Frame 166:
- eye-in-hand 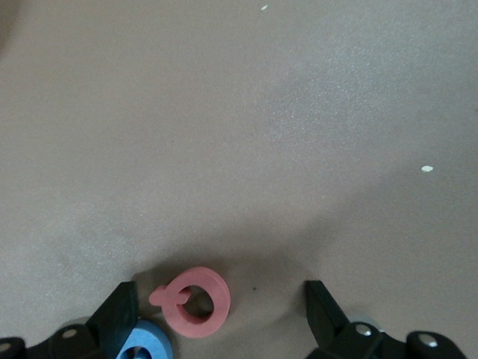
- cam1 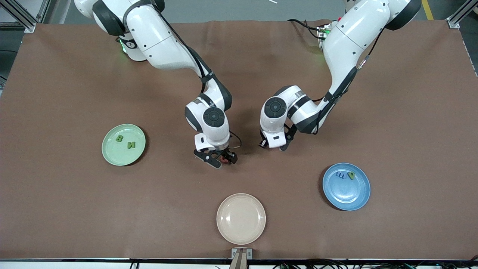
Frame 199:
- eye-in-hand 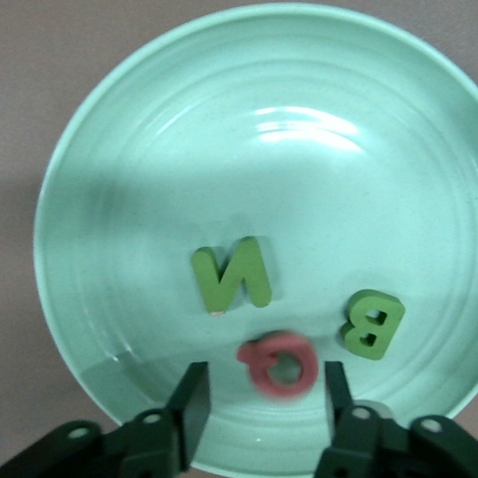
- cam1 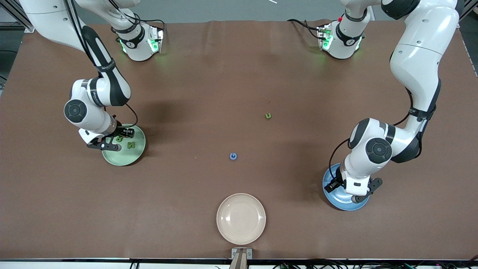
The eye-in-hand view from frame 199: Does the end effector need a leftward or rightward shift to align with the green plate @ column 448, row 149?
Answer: For the green plate @ column 448, row 149, it's right.
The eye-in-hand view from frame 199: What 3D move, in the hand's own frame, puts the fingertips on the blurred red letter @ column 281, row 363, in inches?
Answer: 0.3 inches right, 0.0 inches up and 0.6 inches forward, gripper frame.
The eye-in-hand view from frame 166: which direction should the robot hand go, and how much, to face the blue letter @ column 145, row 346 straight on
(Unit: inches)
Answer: The move is 1.4 inches left and 0.7 inches down.
